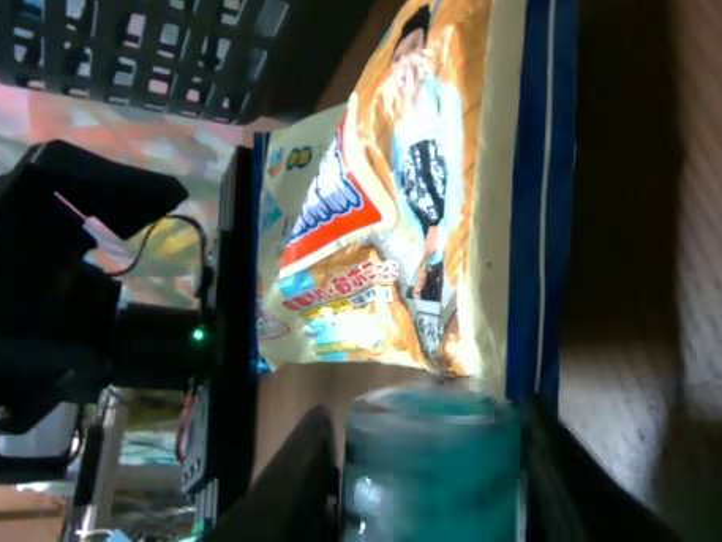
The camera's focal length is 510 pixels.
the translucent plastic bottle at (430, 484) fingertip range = 23 mm
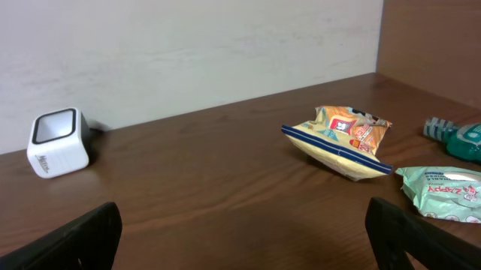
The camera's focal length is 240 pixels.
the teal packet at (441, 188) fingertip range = 283 mm
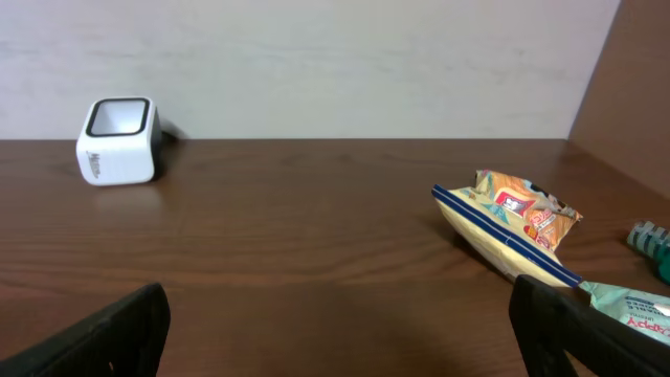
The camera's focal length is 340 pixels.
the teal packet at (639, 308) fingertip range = 306 mm
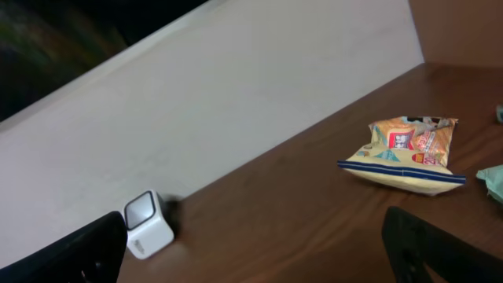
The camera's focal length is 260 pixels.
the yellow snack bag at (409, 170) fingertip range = 300 mm
